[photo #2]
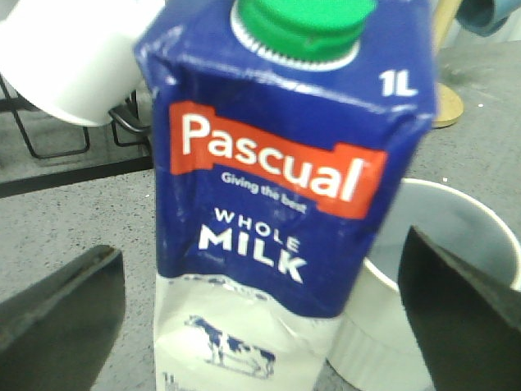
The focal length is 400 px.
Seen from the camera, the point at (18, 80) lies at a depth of 244 millimeters.
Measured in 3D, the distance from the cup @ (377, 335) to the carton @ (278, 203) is 121 millimeters.
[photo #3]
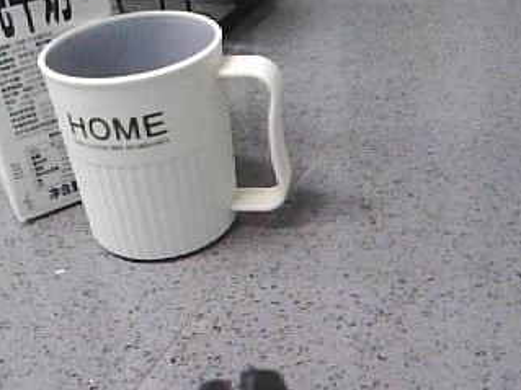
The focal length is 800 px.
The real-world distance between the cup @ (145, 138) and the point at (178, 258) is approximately 68 millimeters.
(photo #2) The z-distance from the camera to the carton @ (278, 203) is 104 millimeters.
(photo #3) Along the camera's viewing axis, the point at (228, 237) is 386 millimeters out.
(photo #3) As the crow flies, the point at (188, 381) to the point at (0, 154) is 162 millimeters.
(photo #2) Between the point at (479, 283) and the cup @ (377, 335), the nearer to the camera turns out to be the point at (479, 283).
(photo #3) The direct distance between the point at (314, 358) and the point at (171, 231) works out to 95 millimeters.
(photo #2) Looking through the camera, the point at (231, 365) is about 157 millimeters away.
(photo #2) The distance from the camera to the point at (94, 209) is 301 millimeters.
